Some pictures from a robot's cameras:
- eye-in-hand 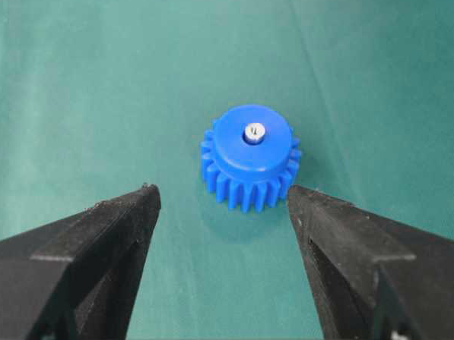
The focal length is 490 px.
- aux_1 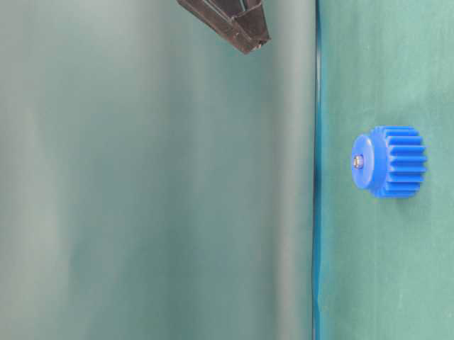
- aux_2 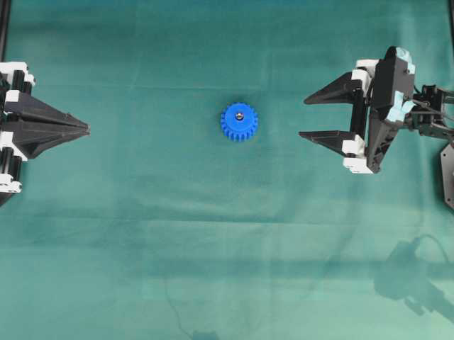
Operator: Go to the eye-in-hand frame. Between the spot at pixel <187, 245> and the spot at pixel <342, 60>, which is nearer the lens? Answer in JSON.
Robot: {"answer": "spot at pixel <187, 245>"}
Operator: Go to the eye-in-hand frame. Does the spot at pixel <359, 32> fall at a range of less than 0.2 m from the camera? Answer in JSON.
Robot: {"answer": false}
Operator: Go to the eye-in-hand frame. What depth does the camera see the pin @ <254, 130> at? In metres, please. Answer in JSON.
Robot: {"answer_m": 0.302}
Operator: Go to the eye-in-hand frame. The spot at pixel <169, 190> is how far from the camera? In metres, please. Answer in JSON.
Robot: {"answer_m": 0.333}
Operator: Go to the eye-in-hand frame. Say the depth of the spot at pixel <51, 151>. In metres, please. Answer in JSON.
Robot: {"answer_m": 0.345}
